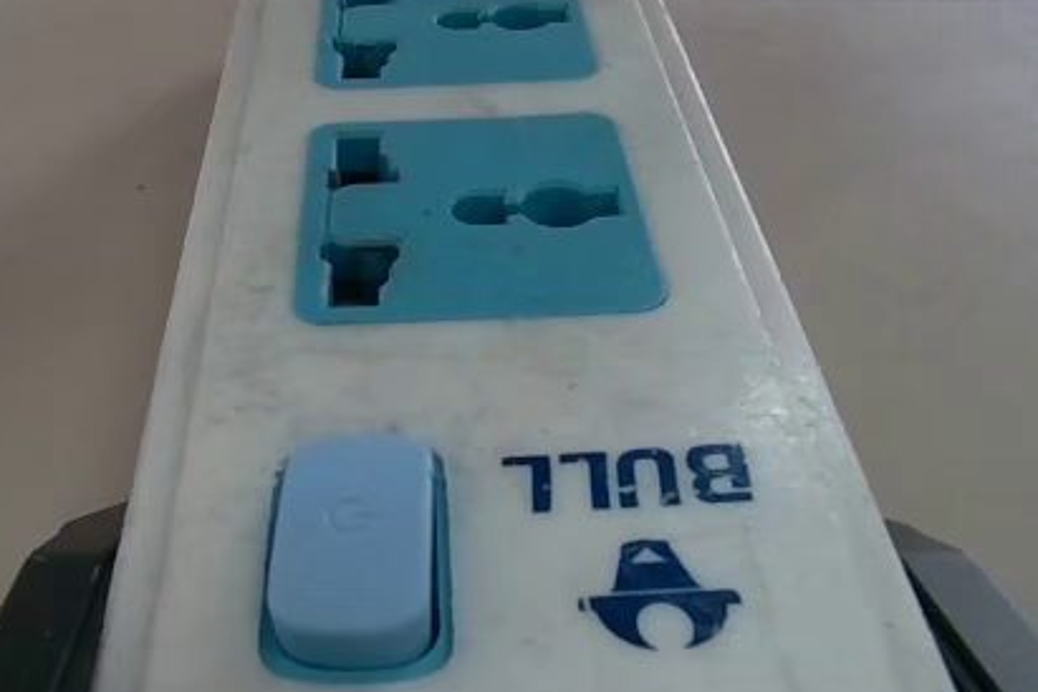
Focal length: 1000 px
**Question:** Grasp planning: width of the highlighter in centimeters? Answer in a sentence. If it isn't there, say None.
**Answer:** None

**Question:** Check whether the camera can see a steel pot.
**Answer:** No.

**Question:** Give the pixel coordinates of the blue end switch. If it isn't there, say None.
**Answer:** (354,556)

